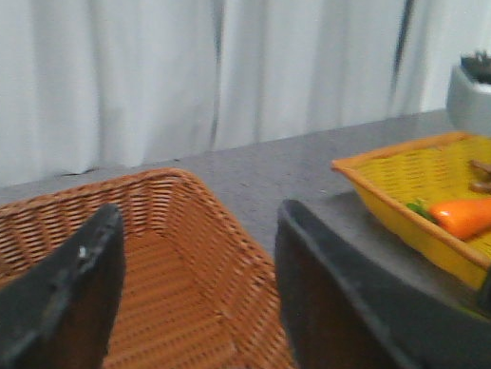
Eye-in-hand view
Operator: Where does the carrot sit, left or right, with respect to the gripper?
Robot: right
